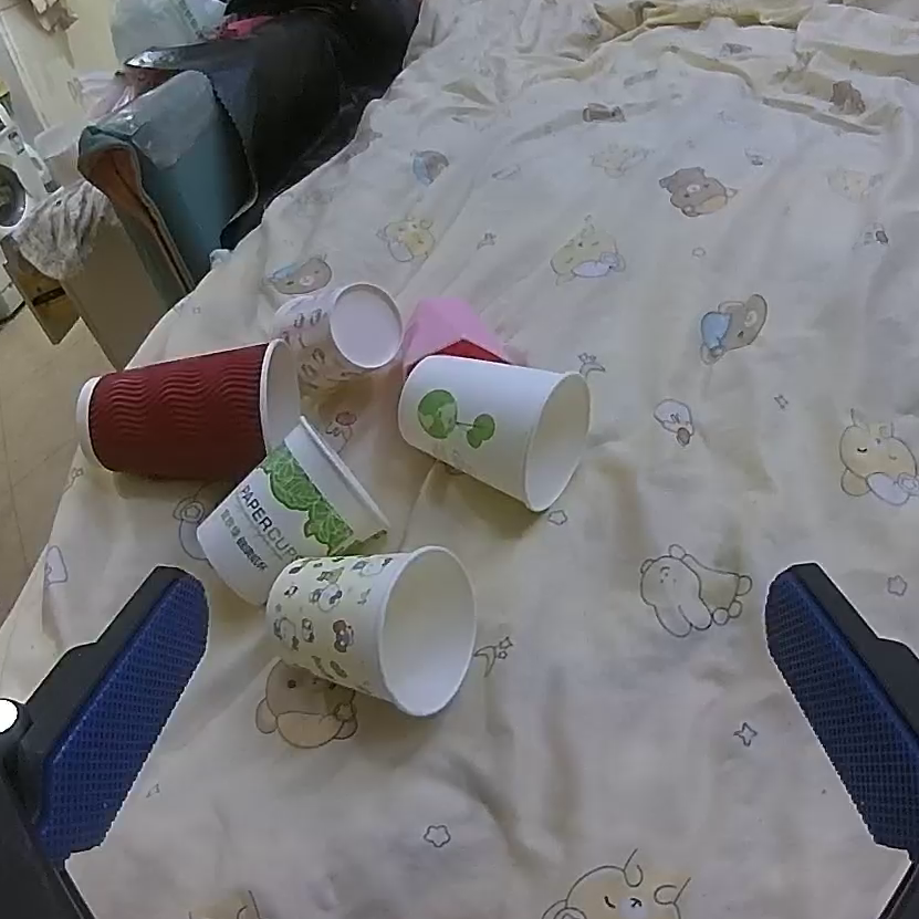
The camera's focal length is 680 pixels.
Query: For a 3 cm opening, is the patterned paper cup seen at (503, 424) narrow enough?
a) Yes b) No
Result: b
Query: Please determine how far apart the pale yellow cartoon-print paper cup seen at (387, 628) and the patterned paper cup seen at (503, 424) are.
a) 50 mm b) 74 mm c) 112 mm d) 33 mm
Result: c
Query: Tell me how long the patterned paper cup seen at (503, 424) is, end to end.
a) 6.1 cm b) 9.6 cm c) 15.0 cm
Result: b
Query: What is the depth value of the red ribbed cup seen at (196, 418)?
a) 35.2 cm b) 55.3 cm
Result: a
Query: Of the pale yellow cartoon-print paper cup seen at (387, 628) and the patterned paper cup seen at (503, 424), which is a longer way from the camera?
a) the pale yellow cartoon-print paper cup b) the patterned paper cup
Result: b
